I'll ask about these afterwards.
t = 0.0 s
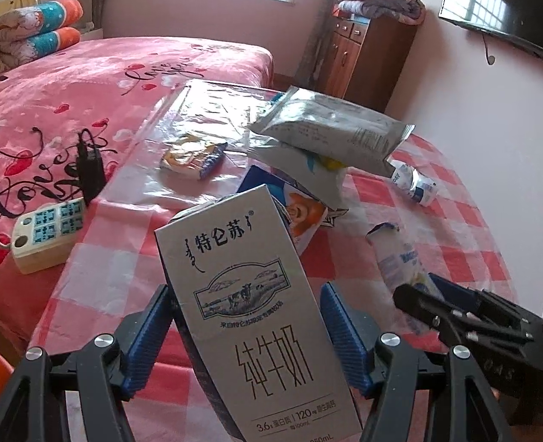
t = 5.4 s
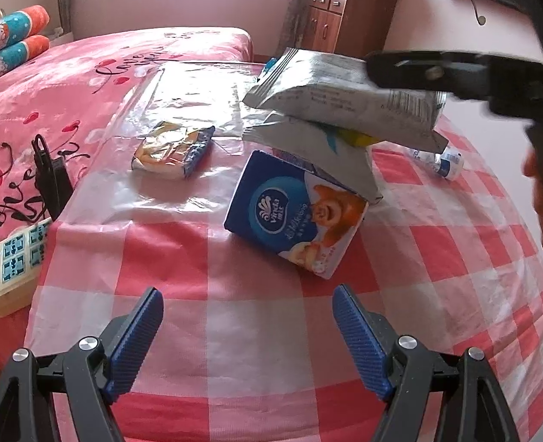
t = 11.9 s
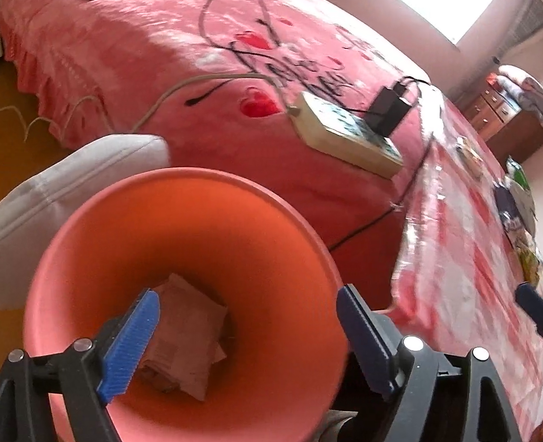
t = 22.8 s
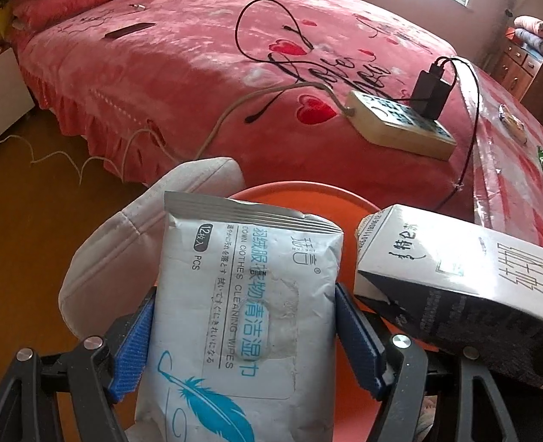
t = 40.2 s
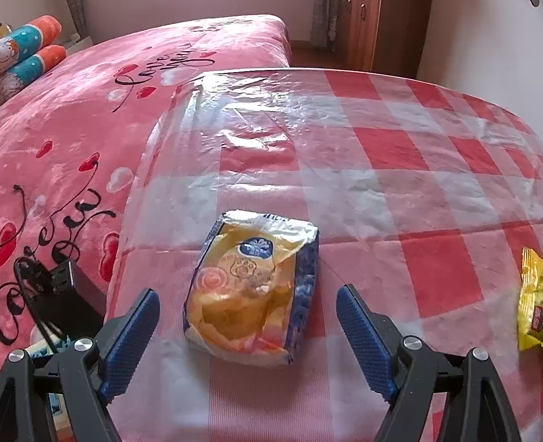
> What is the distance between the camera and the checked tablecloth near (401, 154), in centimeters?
about 19.6 centimeters
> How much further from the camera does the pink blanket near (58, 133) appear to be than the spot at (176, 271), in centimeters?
about 29.8 centimeters
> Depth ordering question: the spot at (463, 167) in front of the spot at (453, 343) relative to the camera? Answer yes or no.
no
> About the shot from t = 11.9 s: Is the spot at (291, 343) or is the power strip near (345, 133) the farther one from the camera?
the power strip near (345, 133)
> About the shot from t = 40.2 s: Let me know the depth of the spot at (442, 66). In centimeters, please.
about 95.2 centimeters
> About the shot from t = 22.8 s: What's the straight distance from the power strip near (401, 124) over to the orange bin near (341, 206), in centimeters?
about 15.2 centimeters
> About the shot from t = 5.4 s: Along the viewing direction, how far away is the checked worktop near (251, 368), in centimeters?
about 12.3 centimeters
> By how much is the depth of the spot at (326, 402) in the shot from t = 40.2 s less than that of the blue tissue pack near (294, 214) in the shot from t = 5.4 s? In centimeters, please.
4.9 centimeters
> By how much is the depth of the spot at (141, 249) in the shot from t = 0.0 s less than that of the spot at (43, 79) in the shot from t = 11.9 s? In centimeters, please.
19.3 centimeters
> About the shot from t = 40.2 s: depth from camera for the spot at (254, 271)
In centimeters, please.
about 12.4 centimeters
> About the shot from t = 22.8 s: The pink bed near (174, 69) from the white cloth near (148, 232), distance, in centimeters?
about 31.3 centimeters
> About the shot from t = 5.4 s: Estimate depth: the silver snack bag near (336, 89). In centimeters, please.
about 14.6 centimeters
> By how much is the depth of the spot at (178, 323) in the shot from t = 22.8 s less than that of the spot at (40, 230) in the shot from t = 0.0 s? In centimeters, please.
14.6 centimeters
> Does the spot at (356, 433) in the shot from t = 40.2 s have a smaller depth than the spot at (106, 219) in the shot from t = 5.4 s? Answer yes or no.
yes
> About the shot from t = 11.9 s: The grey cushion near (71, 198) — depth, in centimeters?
about 17.4 centimeters
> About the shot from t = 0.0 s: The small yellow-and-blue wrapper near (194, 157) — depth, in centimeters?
about 26.9 centimeters
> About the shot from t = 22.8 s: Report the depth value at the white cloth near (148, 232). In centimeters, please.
about 21.1 centimeters
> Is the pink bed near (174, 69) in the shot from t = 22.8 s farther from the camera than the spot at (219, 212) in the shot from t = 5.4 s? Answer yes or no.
yes
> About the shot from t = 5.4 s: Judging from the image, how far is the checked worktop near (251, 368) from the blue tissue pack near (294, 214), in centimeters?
about 8.8 centimeters
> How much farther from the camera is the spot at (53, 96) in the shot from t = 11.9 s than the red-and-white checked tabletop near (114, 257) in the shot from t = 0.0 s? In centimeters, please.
22.2 centimeters
